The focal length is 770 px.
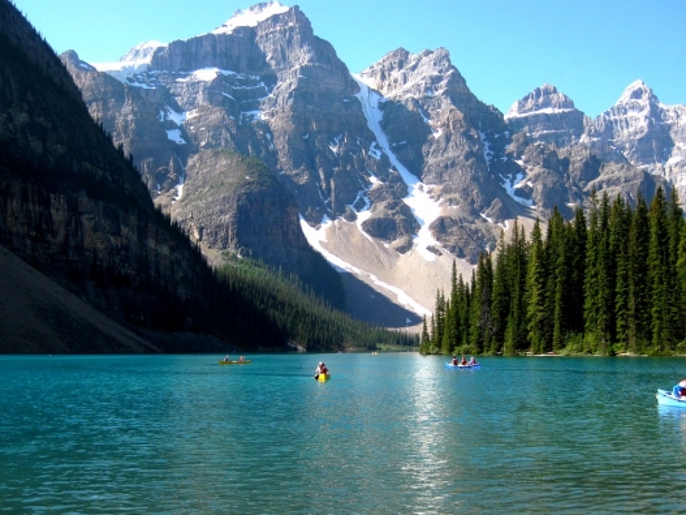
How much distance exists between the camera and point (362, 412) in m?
49.5

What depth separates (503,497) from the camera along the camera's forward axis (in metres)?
24.2

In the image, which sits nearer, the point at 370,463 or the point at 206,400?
the point at 370,463

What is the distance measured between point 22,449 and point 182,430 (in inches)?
330

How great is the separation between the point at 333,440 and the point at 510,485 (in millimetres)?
12541

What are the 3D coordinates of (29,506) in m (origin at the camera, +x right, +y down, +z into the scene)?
(-9.44, 7.49, 23.31)

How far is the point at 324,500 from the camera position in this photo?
24.3 metres

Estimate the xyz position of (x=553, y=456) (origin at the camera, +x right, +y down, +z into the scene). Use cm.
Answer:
(854, 807, 3118)

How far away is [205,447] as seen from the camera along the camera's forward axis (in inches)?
1340

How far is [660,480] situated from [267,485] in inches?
532

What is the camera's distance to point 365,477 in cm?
2768

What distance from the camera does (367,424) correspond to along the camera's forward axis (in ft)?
141

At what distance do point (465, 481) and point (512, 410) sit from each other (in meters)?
22.7

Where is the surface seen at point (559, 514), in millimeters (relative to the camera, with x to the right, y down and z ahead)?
(6197, 7358, 22056)

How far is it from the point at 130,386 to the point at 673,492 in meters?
54.9

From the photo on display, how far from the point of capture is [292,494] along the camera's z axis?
24985 millimetres

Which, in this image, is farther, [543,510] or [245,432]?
[245,432]

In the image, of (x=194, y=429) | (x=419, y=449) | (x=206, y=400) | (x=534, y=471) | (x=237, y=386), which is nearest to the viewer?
(x=534, y=471)

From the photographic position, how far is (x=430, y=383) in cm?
7817

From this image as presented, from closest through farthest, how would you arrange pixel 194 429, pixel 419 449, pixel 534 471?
1. pixel 534 471
2. pixel 419 449
3. pixel 194 429

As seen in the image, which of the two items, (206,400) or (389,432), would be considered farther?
(206,400)

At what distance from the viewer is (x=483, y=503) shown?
23.5 m

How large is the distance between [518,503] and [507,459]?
7528 millimetres
